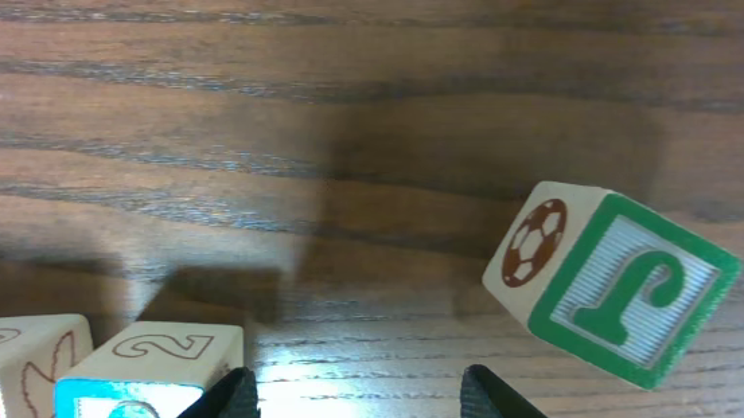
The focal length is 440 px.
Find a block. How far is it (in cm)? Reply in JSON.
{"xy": [611, 281], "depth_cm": 7.9}
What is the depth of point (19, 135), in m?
0.10
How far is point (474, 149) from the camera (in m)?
0.10
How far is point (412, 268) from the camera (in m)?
0.11
